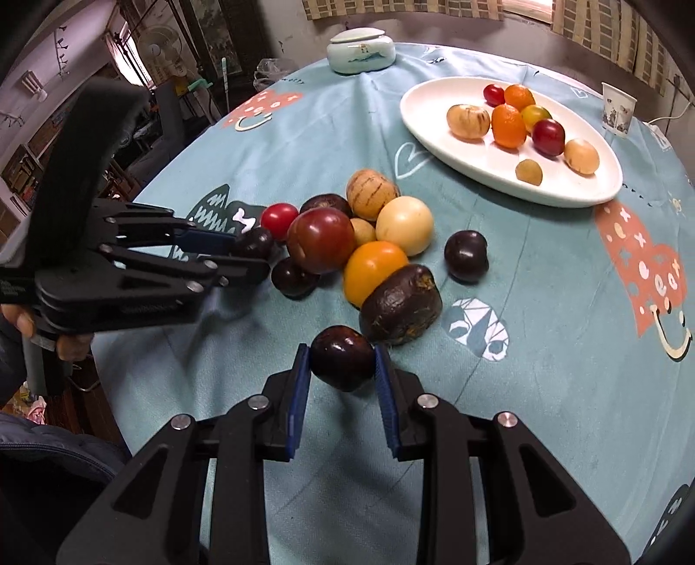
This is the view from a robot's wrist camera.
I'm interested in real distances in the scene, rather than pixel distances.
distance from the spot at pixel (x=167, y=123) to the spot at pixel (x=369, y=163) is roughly 83.3 inches
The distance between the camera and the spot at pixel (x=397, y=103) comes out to 11.5 inches.
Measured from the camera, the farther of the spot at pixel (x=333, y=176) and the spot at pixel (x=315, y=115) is the spot at pixel (x=315, y=115).
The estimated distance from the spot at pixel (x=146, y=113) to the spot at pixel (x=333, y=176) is 160.1 inches.
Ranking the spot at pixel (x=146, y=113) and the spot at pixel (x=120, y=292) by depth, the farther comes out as the spot at pixel (x=146, y=113).
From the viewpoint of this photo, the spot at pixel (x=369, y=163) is 9.2 inches away.
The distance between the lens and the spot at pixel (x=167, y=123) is 55.9 inches.
